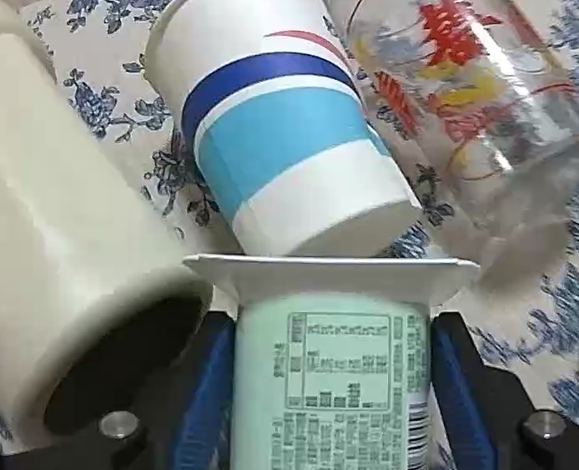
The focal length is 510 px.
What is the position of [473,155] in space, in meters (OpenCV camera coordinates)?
(0.053, -0.023, 0.141)

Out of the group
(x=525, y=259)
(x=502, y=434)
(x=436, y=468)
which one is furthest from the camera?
(x=525, y=259)

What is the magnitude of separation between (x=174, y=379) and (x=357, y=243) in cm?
6.4

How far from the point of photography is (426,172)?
18.1cm

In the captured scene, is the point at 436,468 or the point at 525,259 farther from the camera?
the point at 525,259

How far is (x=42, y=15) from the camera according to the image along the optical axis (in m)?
0.244

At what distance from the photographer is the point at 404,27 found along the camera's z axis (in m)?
0.149

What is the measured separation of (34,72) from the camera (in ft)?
0.442

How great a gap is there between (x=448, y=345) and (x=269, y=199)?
0.055 metres

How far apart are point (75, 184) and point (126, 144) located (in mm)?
89

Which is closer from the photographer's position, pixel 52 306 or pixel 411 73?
pixel 52 306

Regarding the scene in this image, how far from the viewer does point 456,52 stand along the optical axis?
0.456 feet

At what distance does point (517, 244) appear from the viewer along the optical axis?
0.167 meters

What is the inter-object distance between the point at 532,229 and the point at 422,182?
4.4cm

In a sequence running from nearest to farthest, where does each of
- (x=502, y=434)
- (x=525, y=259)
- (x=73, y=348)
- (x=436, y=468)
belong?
(x=502, y=434) → (x=73, y=348) → (x=436, y=468) → (x=525, y=259)

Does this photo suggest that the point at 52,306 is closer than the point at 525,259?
Yes

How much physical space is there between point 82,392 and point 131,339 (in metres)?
0.019

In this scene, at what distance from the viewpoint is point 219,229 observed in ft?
0.583

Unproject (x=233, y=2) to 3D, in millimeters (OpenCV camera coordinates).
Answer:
(-17, -67, 137)

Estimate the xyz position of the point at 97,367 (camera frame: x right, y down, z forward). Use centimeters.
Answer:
(-4.5, 3.1, 11.2)

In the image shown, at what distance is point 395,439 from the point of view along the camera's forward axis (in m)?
0.096

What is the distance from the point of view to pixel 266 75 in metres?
0.131

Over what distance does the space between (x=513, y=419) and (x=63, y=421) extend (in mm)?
102
